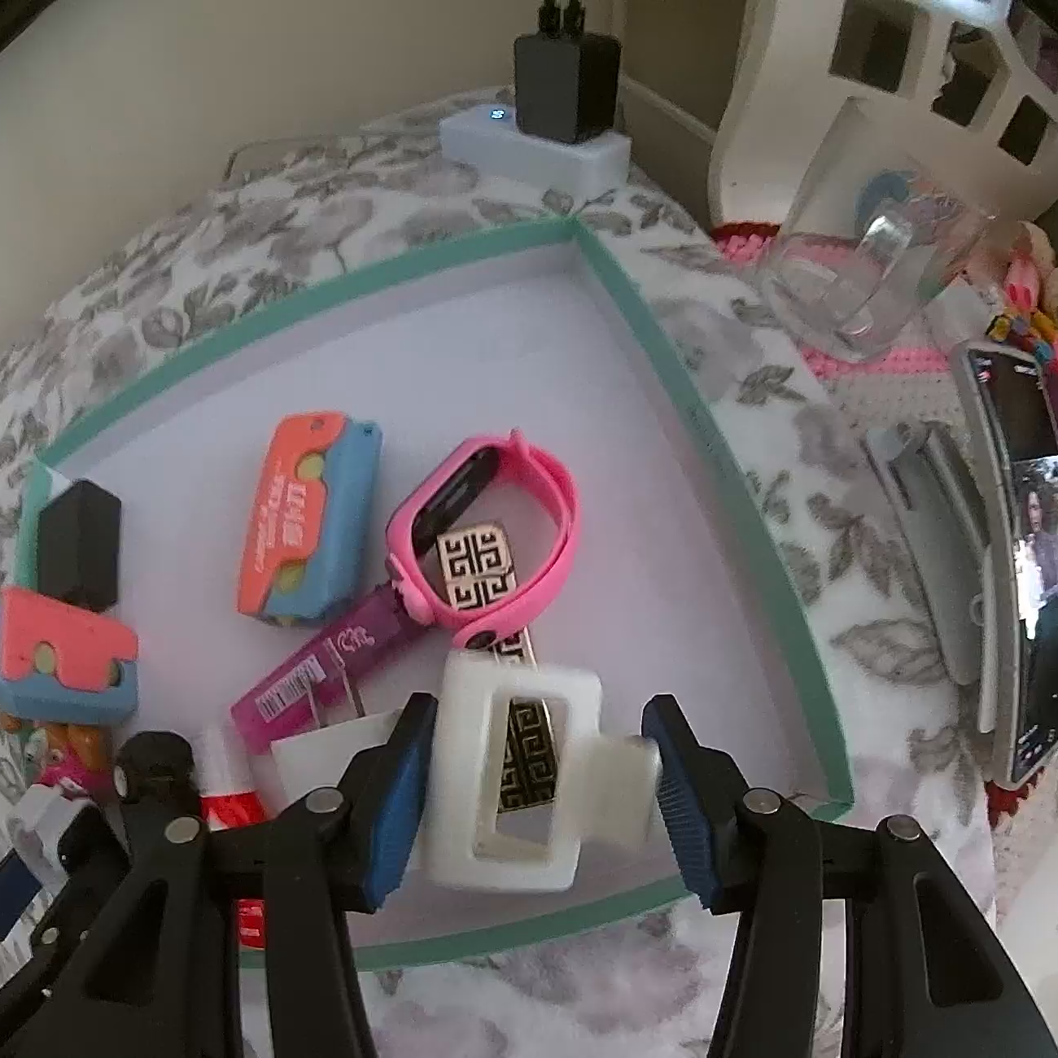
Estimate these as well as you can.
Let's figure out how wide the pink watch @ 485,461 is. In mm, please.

61 mm

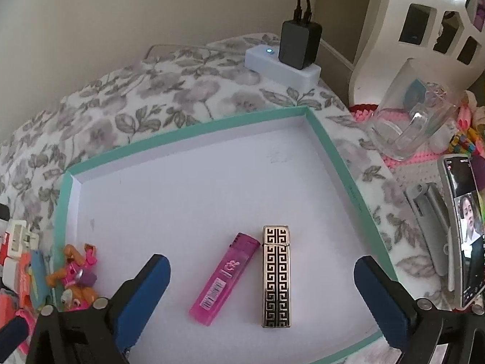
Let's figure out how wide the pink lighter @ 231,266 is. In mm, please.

19 mm

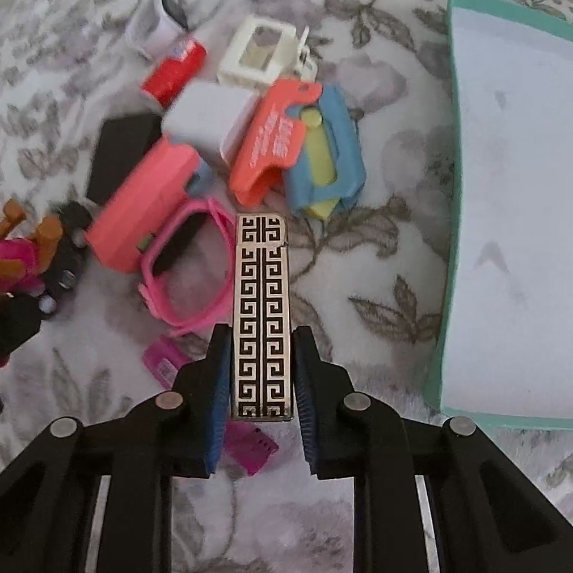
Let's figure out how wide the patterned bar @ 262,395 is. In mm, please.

18 mm

